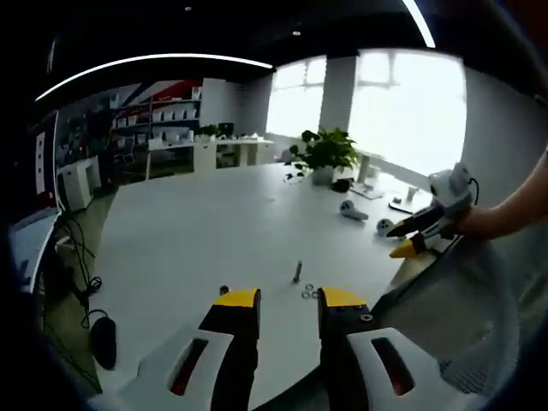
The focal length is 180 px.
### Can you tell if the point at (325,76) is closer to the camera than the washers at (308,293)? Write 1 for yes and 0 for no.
0

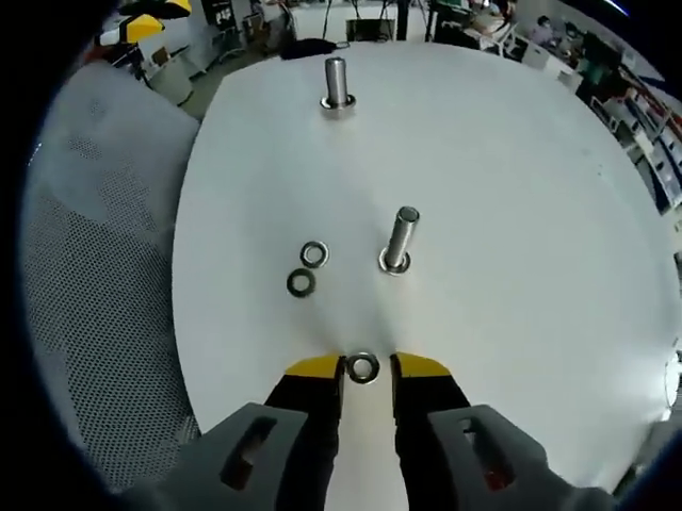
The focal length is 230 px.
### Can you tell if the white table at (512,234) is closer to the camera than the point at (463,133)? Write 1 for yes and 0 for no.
1

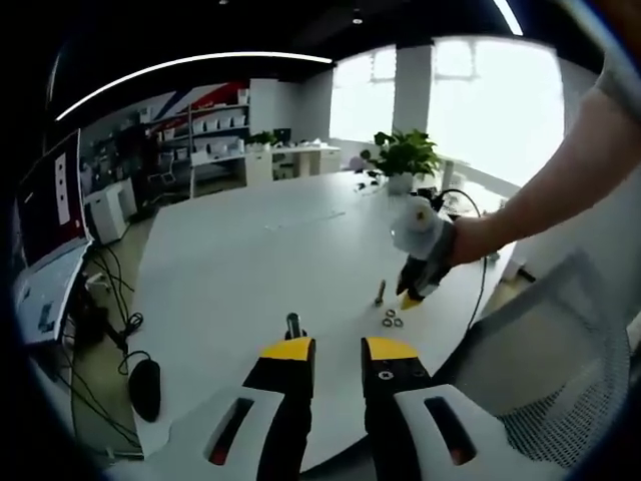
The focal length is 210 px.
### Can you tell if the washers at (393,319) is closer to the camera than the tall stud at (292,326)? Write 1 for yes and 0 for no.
0

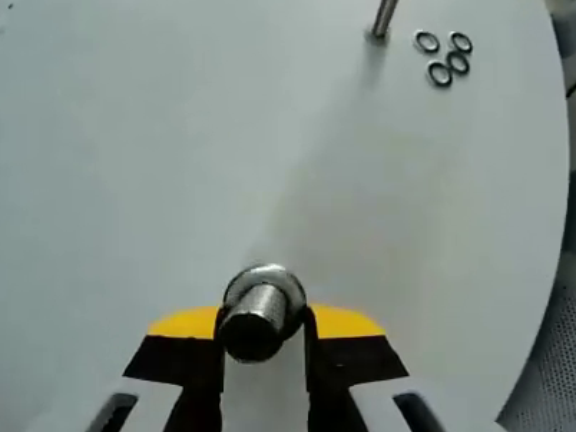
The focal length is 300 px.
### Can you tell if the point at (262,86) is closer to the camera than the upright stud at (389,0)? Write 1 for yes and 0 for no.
0

